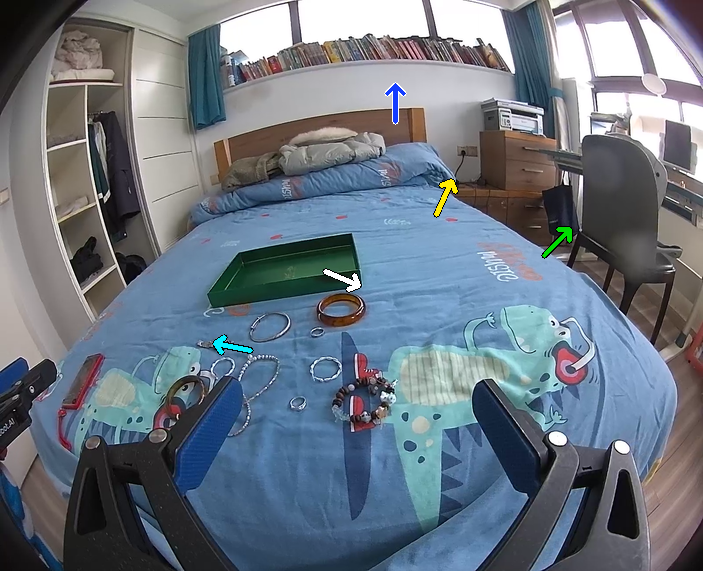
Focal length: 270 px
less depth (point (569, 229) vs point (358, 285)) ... Point (358, 285)
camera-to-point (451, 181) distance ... 1.42 metres
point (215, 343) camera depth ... 0.39 metres
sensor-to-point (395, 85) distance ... 1.49 metres
